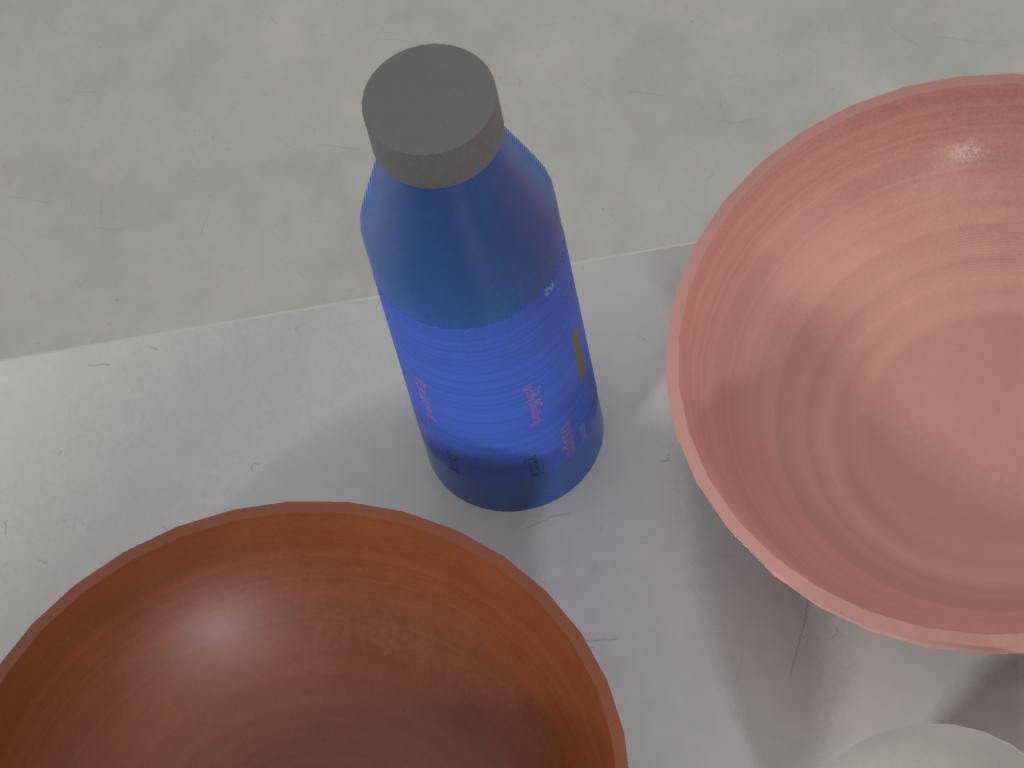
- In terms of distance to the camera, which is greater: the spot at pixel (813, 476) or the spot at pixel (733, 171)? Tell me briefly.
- The spot at pixel (733, 171), by depth.
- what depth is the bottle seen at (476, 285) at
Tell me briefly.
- Its depth is about 80.1 centimetres.
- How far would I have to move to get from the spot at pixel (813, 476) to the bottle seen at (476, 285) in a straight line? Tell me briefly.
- Looks like 12.0 centimetres.
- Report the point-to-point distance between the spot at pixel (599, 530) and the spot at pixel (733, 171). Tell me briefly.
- roughly 95.9 centimetres
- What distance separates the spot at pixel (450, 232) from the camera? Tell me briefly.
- I'd say 79.1 centimetres.
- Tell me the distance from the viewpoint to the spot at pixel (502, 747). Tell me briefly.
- It's 84.2 centimetres away.
